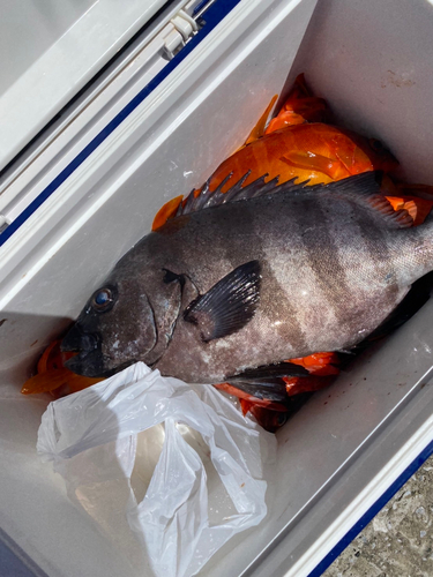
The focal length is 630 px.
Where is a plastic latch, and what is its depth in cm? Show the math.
Position in the image: (179, 32)
Edge pixels: (169, 58), (188, 14)
Size in the image = √((188 − 169)² + (58 − 14)²) = 48 px
Actual size ≈ 5.5 cm
Depth = focal length × actual size / size in the image = 630 × 5.5 / 48 = 72.2 cm
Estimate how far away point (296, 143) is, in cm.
97.6
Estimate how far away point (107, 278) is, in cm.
89.9
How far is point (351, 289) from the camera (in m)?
0.874
